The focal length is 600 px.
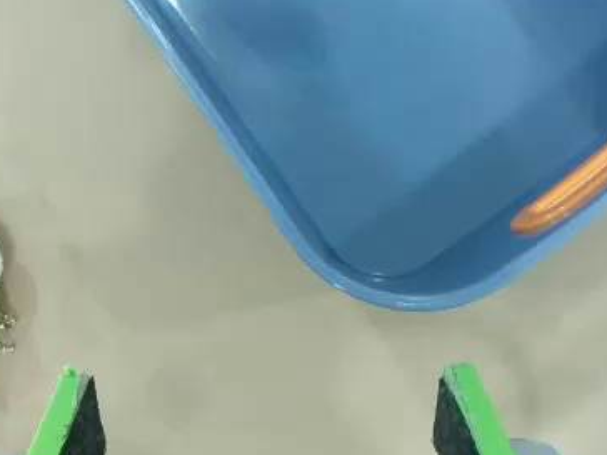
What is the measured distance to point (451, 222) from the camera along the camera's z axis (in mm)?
237

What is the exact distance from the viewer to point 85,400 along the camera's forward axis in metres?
0.122

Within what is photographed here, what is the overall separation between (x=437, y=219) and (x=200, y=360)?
0.112 m

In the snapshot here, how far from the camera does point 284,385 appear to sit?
24.2 centimetres

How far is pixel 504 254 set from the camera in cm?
16.0

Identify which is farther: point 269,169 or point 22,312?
point 22,312

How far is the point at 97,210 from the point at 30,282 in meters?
0.045

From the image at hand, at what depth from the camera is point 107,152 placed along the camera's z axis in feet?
0.838

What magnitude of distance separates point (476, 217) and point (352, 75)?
7.7 cm

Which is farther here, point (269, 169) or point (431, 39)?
point (431, 39)

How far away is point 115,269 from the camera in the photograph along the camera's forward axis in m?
0.250

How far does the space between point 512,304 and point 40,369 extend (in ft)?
0.675

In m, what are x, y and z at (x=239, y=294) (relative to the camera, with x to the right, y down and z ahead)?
(-0.026, 0.027, 0.246)

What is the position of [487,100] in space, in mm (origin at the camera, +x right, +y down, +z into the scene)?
(78, -52, 243)

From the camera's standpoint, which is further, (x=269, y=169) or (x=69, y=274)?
(x=69, y=274)

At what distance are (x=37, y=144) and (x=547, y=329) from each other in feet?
0.788

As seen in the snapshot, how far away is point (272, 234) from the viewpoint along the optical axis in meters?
0.248

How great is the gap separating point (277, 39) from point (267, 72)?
16mm

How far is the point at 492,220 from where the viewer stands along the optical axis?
0.756ft

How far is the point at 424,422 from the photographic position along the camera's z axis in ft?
0.778

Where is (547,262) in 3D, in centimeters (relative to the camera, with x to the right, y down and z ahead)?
(10.4, 1.5, 24.2)
